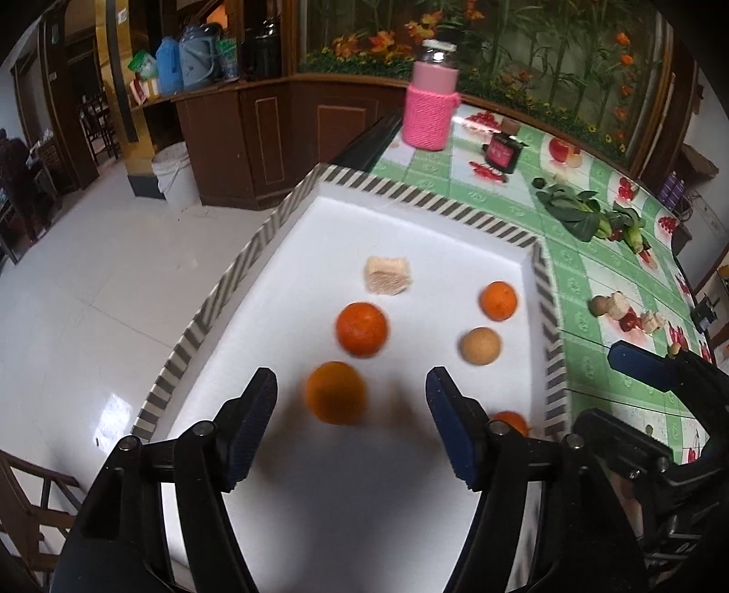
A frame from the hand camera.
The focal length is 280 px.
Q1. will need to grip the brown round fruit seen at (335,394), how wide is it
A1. 3.0 centimeters

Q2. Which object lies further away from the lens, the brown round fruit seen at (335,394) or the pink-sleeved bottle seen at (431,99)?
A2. the pink-sleeved bottle

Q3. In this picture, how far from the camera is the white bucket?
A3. 126.7 centimeters

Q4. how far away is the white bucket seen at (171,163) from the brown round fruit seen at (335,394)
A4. 176.7 centimeters

